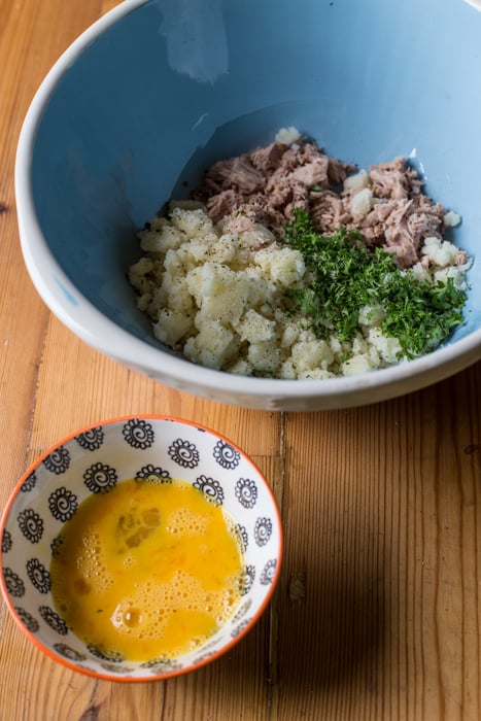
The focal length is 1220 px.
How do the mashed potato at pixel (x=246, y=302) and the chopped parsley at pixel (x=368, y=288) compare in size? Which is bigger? mashed potato
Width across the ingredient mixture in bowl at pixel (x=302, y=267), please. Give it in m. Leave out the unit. 0.168
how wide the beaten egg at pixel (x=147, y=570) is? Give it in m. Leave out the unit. 0.087
